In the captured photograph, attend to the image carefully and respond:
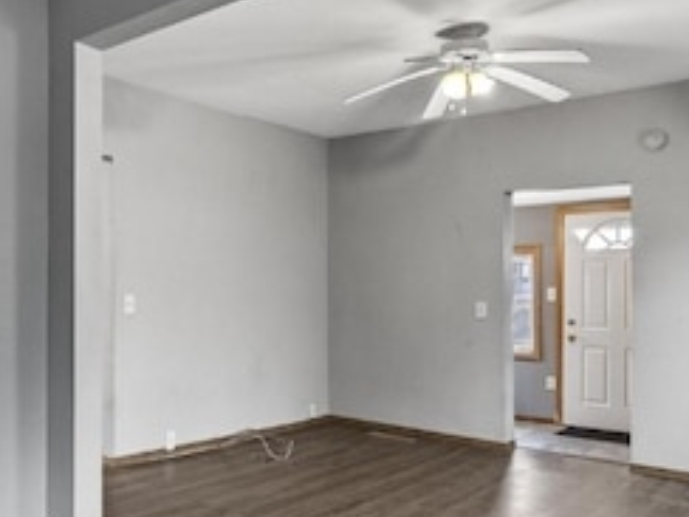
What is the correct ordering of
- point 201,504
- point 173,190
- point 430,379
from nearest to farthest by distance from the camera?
point 201,504, point 173,190, point 430,379

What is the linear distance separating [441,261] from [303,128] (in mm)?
1737

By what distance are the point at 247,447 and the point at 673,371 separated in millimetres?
3152

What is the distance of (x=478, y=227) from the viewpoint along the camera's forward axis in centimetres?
649

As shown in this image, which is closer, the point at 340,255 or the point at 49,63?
the point at 49,63

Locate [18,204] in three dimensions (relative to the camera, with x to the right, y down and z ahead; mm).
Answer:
(-1526, -252, 3164)

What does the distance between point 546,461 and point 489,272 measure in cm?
156

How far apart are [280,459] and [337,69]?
9.48 feet

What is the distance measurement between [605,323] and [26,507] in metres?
6.10

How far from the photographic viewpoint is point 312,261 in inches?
279

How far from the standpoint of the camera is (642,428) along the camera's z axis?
5.70m

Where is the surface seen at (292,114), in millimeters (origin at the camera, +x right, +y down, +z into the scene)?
(-495, -1208, 6251)

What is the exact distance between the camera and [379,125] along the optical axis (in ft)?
22.1

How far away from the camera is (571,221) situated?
8.04 meters

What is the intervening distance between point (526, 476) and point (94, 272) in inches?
142

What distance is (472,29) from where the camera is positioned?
4.31 m

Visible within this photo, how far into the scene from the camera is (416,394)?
671cm

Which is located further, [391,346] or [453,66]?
[391,346]

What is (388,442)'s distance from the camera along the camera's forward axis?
6360mm

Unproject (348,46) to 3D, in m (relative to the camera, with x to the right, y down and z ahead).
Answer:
(-0.02, -1.26, 4.53)

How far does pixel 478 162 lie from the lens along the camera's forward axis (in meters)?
6.49

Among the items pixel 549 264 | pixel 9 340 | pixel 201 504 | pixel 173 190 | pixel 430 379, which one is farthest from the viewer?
pixel 549 264

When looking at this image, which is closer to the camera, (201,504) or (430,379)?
(201,504)
